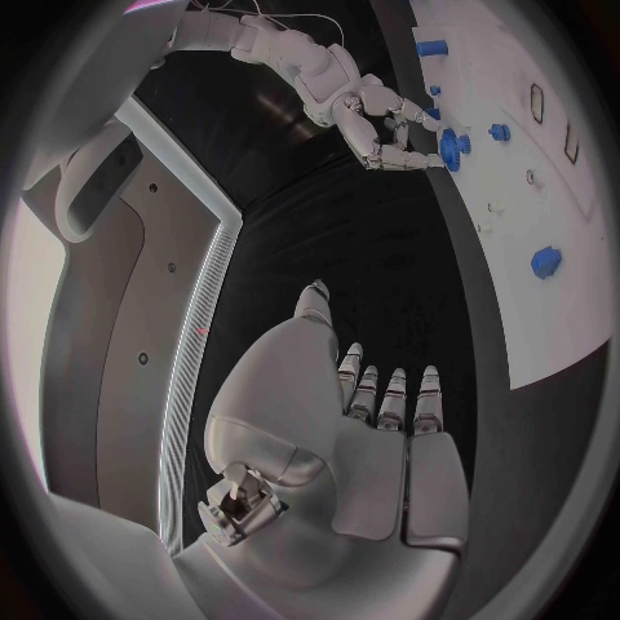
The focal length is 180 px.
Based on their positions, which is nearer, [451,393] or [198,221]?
[451,393]

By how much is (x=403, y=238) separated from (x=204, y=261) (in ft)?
5.38

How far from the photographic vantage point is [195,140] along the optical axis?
3.576 feet

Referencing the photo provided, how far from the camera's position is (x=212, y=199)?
1521 millimetres

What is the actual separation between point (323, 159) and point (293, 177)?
1.049 ft

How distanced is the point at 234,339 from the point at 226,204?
4.291 feet

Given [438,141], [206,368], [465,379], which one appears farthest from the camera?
[206,368]

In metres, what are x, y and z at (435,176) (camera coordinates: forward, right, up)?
(0.295, 0.279, 0.247)

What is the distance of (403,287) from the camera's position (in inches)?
21.86

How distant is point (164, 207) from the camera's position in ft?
3.59

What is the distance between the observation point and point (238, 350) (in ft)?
3.34

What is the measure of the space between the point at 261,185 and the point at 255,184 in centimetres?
6.8

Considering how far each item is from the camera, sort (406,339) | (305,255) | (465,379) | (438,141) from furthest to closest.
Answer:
1. (305,255)
2. (406,339)
3. (465,379)
4. (438,141)

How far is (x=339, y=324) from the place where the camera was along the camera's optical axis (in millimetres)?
662

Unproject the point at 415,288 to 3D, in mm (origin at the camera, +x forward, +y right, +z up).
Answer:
(528, 342, 63)

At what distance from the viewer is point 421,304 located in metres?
0.50

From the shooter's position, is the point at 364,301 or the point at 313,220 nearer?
the point at 364,301

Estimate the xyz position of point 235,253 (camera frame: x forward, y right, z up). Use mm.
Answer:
(1592, -759, 460)

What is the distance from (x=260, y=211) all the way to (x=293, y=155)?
0.59 metres

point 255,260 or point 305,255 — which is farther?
point 255,260

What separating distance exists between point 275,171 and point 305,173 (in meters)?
0.28

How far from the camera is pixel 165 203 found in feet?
3.62

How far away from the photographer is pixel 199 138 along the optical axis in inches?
42.29
